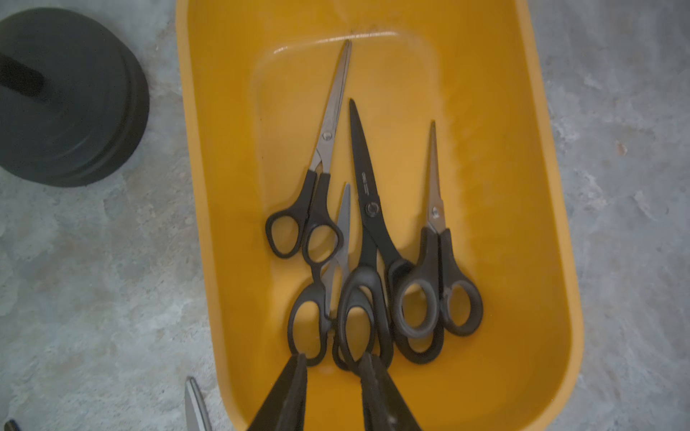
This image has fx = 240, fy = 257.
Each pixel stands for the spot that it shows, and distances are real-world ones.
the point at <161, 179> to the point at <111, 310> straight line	8.9 cm
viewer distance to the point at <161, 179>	16.6 cm
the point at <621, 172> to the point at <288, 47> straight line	24.9 cm
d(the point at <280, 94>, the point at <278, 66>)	1.9 cm
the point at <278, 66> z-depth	16.7 cm
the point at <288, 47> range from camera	16.7 cm
